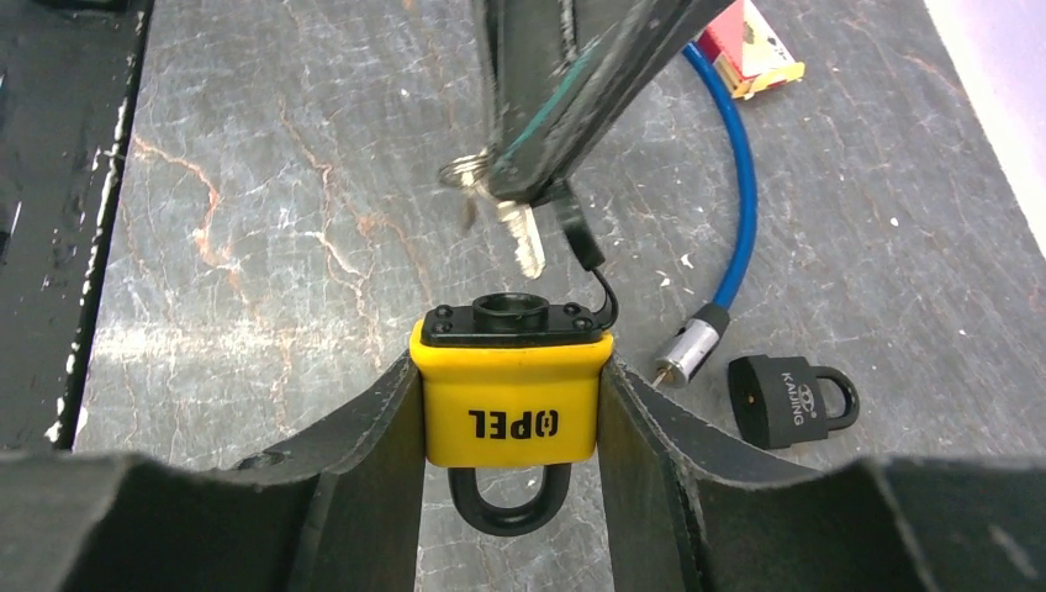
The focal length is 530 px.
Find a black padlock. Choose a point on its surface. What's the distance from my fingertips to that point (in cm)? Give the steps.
Where the fingertips would meet: pixel (514, 358), depth ~ 15.0 cm
Black padlock: pixel (790, 397), depth ~ 31.9 cm
Forward = object depth - fingertip depth = 31.9 - 15.0 = 16.9 cm
Right of the fingertips ~ 16.4 cm
Down from the fingertips ~ 4.3 cm
Total distance = sqrt(forward**2 + right**2 + down**2) = sqrt(16.9**2 + 16.4**2 + 4.3**2) = 23.9 cm
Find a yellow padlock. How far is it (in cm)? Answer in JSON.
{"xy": [512, 421], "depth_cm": 12.8}
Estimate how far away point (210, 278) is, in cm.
29.4
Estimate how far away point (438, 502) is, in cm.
28.0
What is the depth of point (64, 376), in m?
0.26
